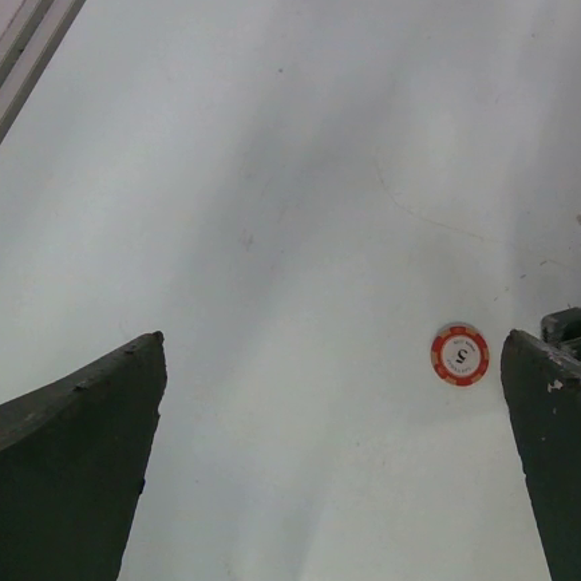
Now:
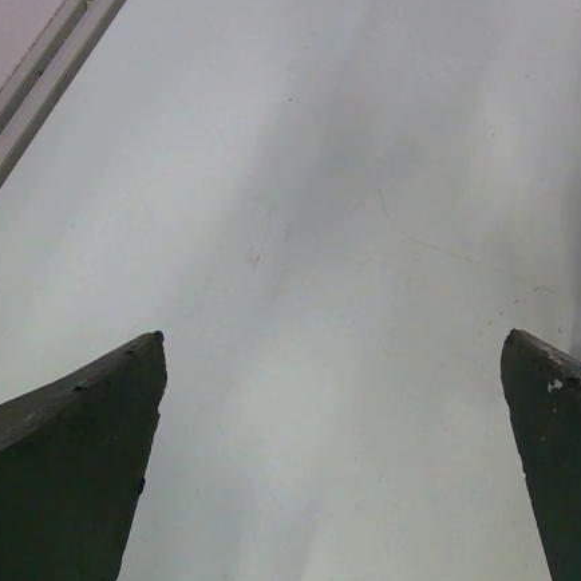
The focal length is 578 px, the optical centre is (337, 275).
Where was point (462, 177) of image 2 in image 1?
[465, 147]
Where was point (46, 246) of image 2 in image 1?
[32, 235]
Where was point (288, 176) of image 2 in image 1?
[281, 152]
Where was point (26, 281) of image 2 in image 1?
[13, 272]
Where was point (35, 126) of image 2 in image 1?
[16, 108]
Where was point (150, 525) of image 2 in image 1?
[150, 516]
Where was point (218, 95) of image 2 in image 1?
[206, 68]
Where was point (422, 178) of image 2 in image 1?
[422, 150]
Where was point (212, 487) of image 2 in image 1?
[211, 477]
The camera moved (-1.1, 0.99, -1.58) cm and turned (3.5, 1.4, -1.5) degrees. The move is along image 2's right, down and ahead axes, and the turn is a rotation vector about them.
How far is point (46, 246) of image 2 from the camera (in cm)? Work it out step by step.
Same point in image 1: (32, 235)
Lens distortion: small
Without the rotation = (32, 235) rotated by (-3.5, -1.4, 1.5) degrees = (15, 262)
Shift in x = 15 - 46 = -31 px
Pixels from centre = 15 - 337 = -322 px
Depth = (focal length * move right - pixels from centre * move ahead) / shift = (578 * (-1.1) - (-322) * (-1.58)) / (-31) = (-635.8 - 508.76) / (-31) = -1144.56 / (-31) = 36.9 cm
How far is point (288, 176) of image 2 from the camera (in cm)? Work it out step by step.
Same point in image 1: (281, 152)
Lens distortion: small
Without the rotation = (281, 152) rotated by (-3.5, -1.4, 1.5) degrees = (270, 187)
Shift in x = 270 - 288 = -18 px
Pixels from centre = 270 - 337 = -67 px
Depth = (focal length * move right - pixels from centre * move ahead) / shift = (578 * (-1.1) - (-67) * (-1.58)) / (-18) = (-635.8 - 105.86) / (-18) = -741.66 / (-18) = 41.2 cm
